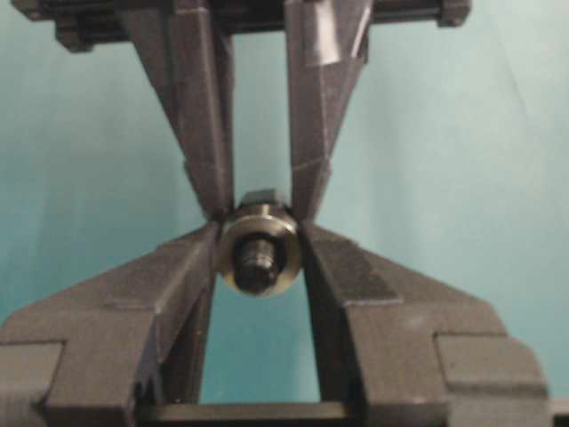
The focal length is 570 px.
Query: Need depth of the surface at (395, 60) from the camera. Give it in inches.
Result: about 11.4 in
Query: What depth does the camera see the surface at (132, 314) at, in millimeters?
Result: about 79 mm
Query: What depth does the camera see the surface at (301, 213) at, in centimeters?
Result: about 15.3 cm
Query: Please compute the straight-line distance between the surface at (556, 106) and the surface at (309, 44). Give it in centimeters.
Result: about 20.5 cm
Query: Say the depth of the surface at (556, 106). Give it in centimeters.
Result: about 27.9 cm
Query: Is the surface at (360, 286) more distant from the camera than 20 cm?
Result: no
